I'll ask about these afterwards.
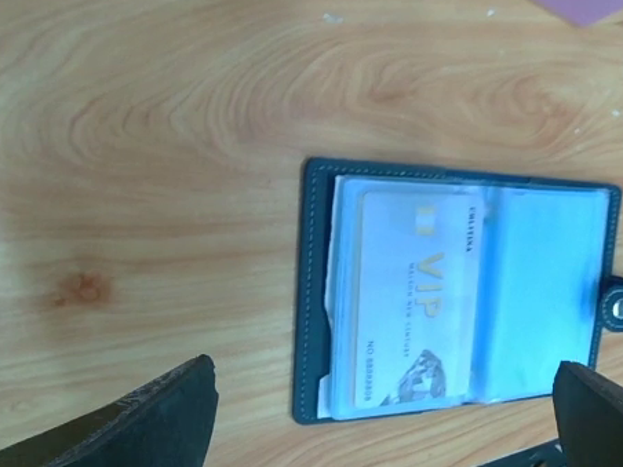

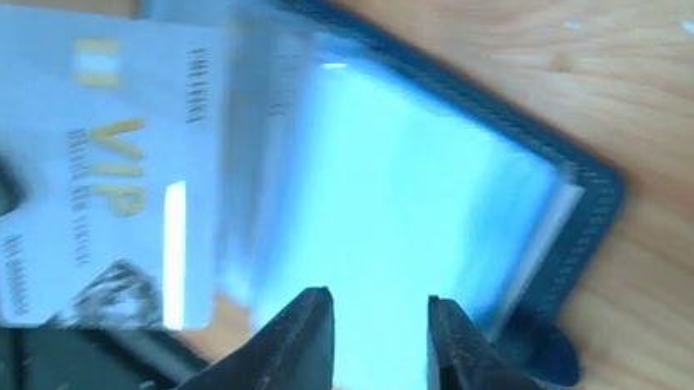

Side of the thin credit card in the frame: left.
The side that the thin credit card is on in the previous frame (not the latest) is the right.
